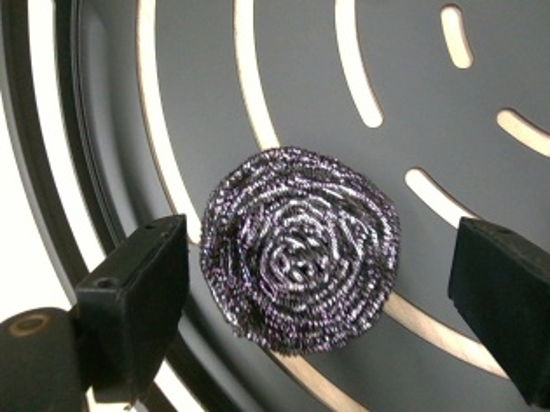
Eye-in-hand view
With the tray seen at (524, 53) as the goal, is the required motion of the round steel-wool scourer to the left or to the right in the image?
Right.
vertically in the picture, does the tray seen at (524, 53) go down or up to reach the round steel-wool scourer?
Down.
Does the width of the round steel-wool scourer fall short of 3.9 cm? Yes or no?
No.
